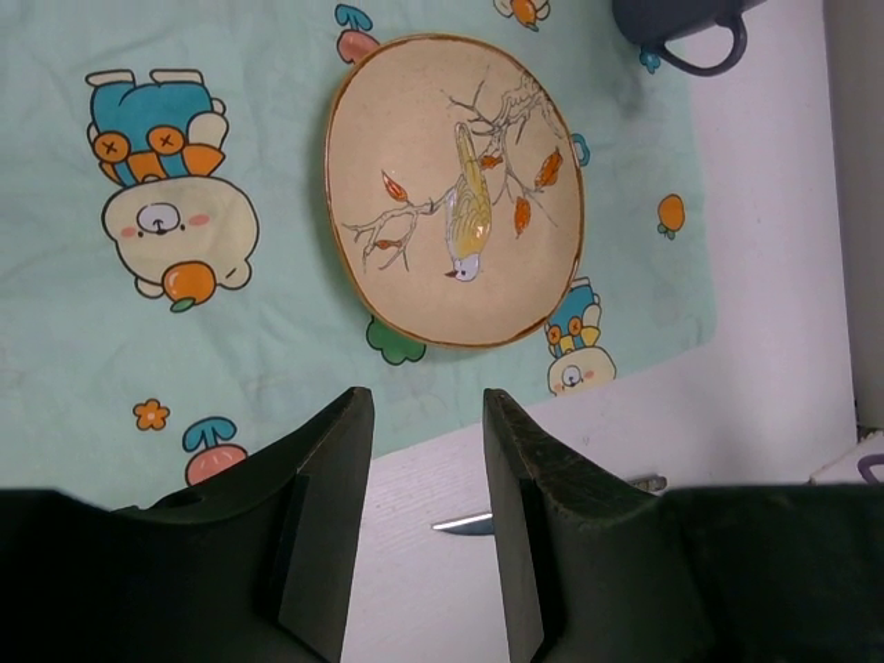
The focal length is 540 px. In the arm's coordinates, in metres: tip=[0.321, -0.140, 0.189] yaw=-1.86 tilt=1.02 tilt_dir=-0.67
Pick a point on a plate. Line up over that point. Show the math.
Plate: pixel (453, 194)
Where the gripper would land: (272, 376)
Gap right in the image ≈ 0.113 m
Gap up in the image ≈ 0.115 m
Image right, in the arm's axes = (cos(yaw), sin(yaw)) = (cos(-1.86), sin(-1.86)) = (-0.285, -0.958)
Image up, in the arm's axes = (-sin(yaw), cos(yaw)) = (0.958, -0.285)
Move = gap right × image right + gap up × image up = 0.113 × (-0.285, -0.958) + 0.115 × (0.958, -0.285) = (0.078, -0.141) m
Goal = tip + move = (0.321, -0.140) + (0.078, -0.141) = (0.399, -0.281) m
Length of the move = √(0.078² + (-0.141)²) = 0.161 m
Already lined up (within 0.02 m)? 0.161 ≥ 0.02, so no
